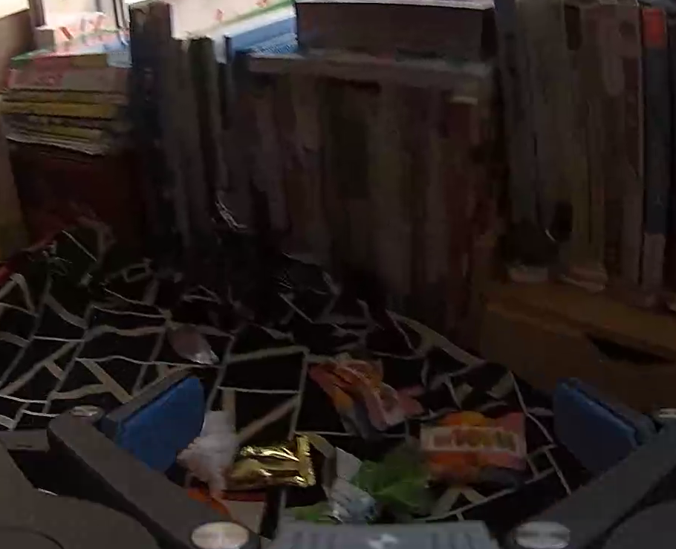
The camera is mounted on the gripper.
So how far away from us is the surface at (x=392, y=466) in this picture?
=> About 33.5 centimeters
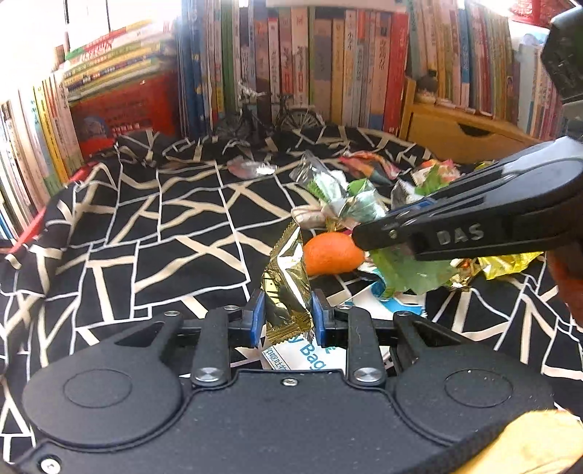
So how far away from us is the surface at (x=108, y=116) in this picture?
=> About 37.0 centimeters
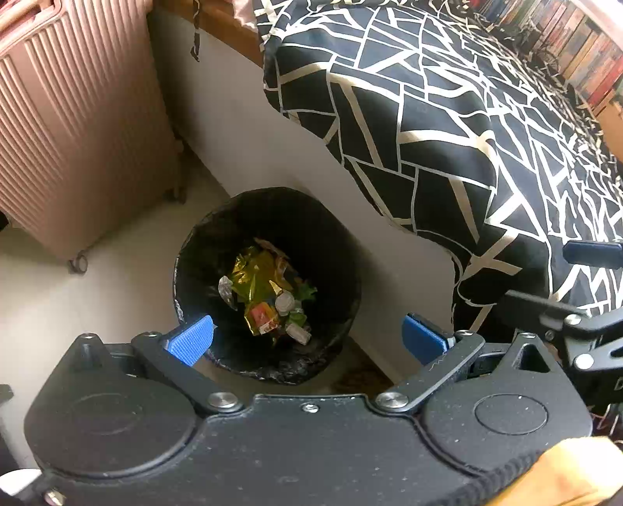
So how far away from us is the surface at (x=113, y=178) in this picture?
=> About 58.4 centimeters
